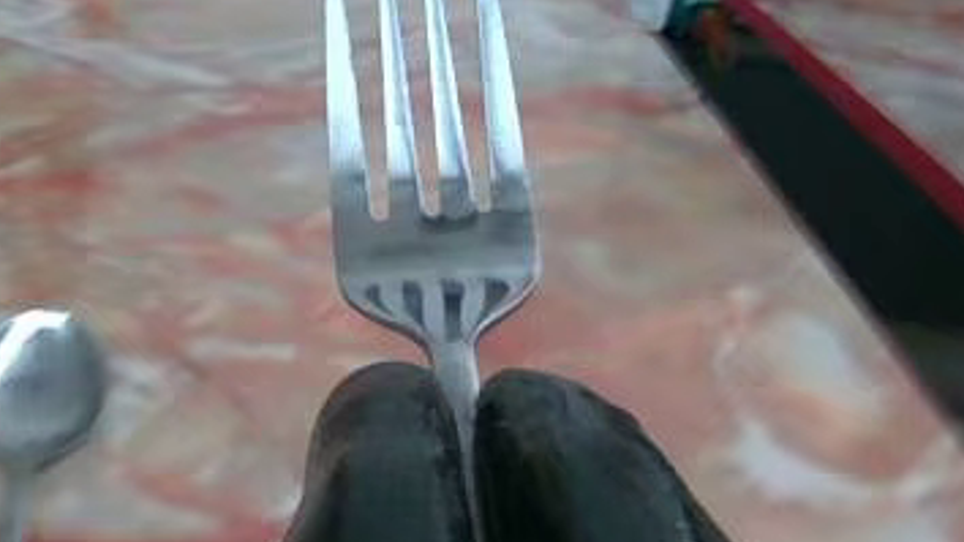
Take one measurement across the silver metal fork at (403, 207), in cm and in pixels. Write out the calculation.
Physical size ≈ 2.4 cm
Endpoints: (332, 216), (530, 193)
Size in the image = sqrt((530 - 332)^2 + (216 - 193)^2) = 199 px
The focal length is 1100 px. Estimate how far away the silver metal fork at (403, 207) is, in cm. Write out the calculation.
Distance = focal length * physical size / size in the image = 1100 * 2.4 / 199 = 13.3 cm
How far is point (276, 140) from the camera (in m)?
0.510
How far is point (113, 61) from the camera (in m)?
0.589
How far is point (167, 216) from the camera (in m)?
0.438
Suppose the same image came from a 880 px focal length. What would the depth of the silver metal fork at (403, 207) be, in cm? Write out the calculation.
Distance = focal length * physical size / size in the image = 880 * 2.4 / 199 = 10.6 cm
